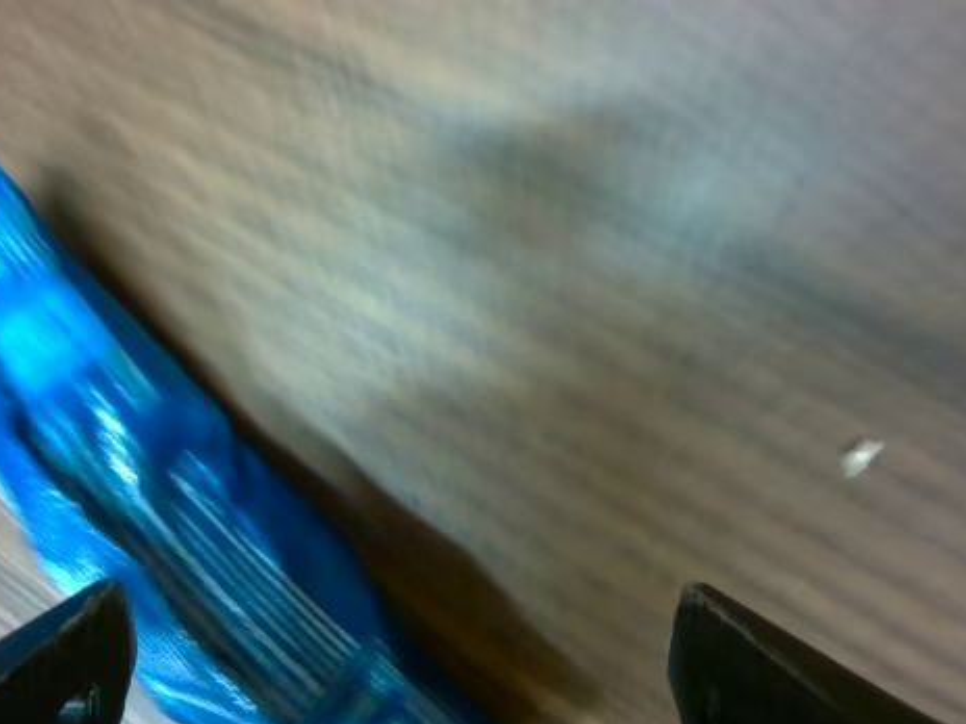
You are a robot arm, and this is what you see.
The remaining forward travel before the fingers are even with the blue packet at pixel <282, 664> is 0.03 meters.
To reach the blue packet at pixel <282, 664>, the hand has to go left.
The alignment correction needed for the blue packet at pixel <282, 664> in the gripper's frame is 0.02 meters to the left and 0.04 meters down.
